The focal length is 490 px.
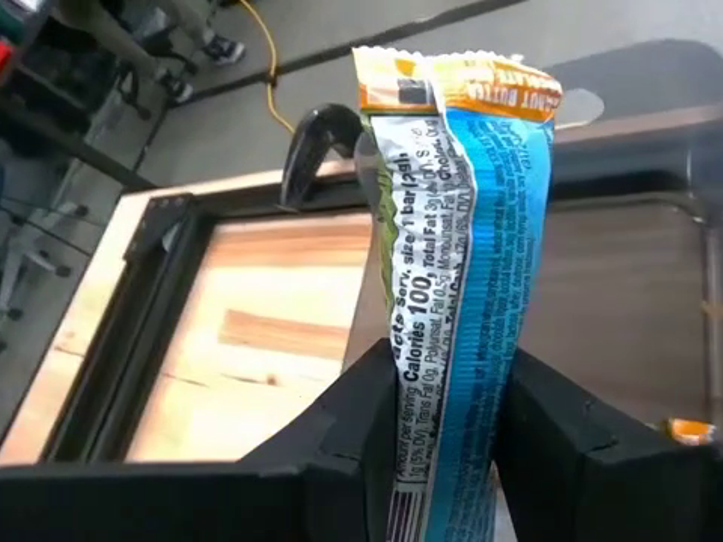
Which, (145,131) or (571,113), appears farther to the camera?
(145,131)

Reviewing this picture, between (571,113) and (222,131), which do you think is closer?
(571,113)

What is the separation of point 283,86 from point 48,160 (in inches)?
76.15

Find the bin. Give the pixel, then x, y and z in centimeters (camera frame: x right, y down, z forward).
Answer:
(672,179), at (12.9, -3.8, 19.3)

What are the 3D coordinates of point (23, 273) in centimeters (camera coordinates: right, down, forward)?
(-193.4, 1.3, 290.9)

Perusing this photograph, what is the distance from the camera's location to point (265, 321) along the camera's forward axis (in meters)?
0.322

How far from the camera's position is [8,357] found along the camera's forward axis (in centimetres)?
262.4

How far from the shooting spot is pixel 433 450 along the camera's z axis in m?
0.084

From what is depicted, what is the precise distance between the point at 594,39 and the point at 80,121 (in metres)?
3.210

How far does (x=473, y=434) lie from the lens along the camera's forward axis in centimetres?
8.4

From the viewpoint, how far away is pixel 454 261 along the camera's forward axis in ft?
0.257

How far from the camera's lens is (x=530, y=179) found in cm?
7.7

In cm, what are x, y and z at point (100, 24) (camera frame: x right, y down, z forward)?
(-124.3, -117.5, 239.5)

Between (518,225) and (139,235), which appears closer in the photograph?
(518,225)

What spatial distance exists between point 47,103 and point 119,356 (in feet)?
11.460

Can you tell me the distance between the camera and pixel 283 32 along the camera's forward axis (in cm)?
242.8

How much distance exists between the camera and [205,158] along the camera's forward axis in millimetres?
2344

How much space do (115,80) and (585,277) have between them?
12.394ft
